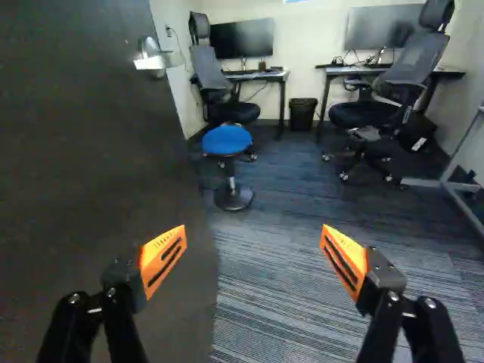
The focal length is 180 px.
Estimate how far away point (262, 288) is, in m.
0.950
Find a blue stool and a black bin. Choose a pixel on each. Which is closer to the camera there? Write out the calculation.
Blue stool: at (224, 143), depth ≈ 110.7 cm
Black bin: at (303, 107), depth ≈ 242.5 cm
Comparison: 110.7 < 242.5
Closer: blue stool
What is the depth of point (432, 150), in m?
1.880
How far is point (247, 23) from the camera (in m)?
2.105
